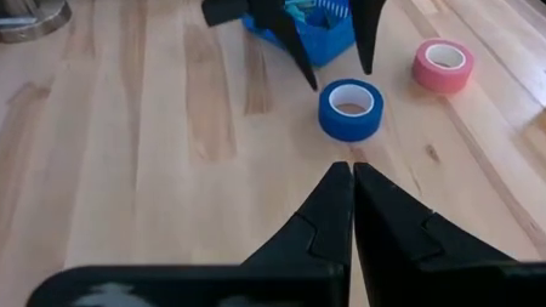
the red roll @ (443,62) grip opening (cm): 5.8
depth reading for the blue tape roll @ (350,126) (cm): 35.7
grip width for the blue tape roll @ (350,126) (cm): 5.8
